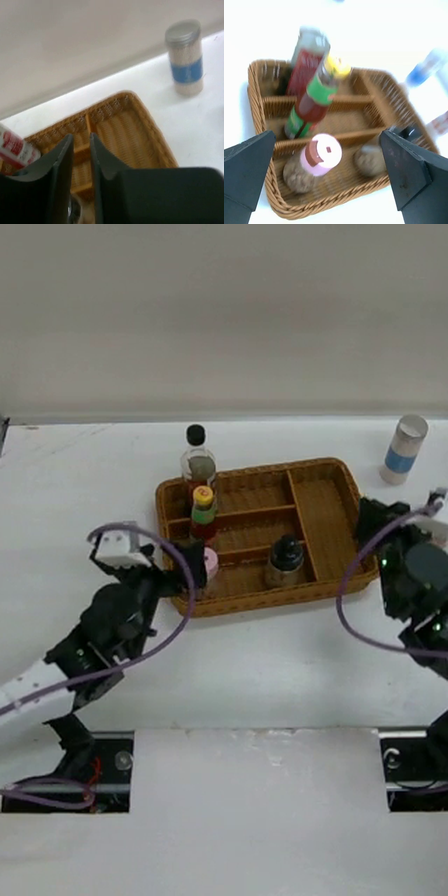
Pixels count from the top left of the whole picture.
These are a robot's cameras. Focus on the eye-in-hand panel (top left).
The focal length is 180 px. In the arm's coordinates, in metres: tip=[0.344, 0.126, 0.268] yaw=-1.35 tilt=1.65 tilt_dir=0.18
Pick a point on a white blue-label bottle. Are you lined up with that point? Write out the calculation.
White blue-label bottle: at (184, 58)
Spot straight below the gripper: (153, 217)
Error right in the picture ≈ 0.143 m
Error up in the picture ≈ 0.227 m
Picture right, in the arm's axes = (cos(yaw), sin(yaw)) = (cos(-1.35), sin(-1.35)) = (0.219, -0.976)
Picture up, in the arm's axes = (-sin(yaw), cos(yaw)) = (0.976, 0.219)
Move = error right * picture right + error up * picture up = 0.143 * (0.219, -0.976) + 0.227 * (0.976, 0.219) = (0.253, -0.090) m
New position = tip + move = (0.344, 0.126) + (0.253, -0.090) = (0.597, 0.036) m
Length of the move = sqrt(0.253^2 + (-0.090)^2) = 0.269 m
Lined up (within 0.02 m)? 0.269 >= 0.02, so no
